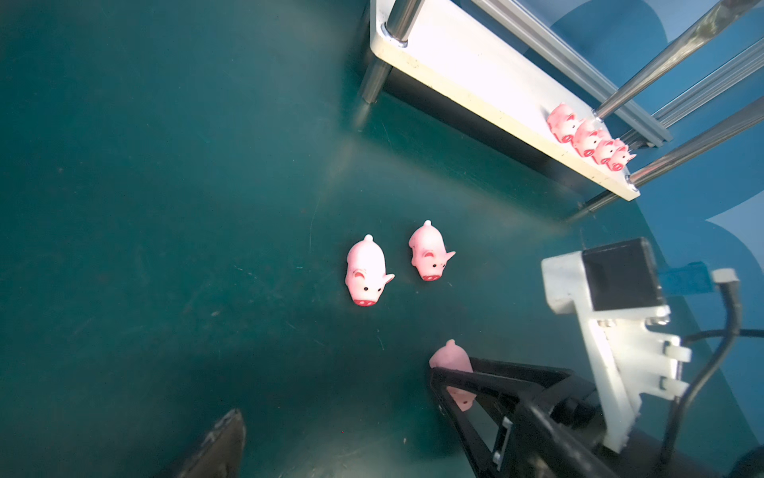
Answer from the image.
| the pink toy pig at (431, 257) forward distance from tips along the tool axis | 15 centimeters. |
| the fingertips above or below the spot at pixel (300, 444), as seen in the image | Above. |
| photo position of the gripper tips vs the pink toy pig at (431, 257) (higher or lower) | Lower. |
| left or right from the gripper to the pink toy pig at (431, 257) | Right. |
